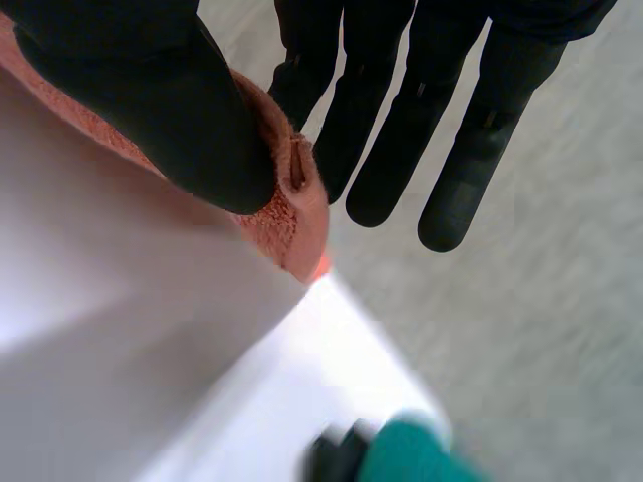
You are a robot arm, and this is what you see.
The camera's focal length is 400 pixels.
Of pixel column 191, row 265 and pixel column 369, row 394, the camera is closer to pixel column 191, row 265.
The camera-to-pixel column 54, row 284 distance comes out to 21.8 cm.
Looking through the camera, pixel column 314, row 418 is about 34.0 cm away.
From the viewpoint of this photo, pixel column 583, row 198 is 45.0 cm away.
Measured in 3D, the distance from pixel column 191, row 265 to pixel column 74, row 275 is 9.4 cm.
